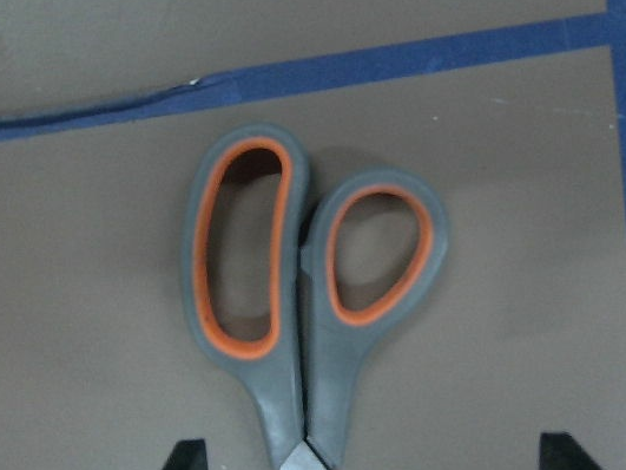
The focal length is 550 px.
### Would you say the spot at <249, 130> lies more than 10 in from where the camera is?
No.

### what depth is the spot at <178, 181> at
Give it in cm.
16.5 cm.

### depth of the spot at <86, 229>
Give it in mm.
165 mm.

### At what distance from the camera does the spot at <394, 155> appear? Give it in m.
0.168 m.

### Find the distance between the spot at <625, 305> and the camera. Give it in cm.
17.5 cm.

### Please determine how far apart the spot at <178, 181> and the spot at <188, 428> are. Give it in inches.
3.0 in.

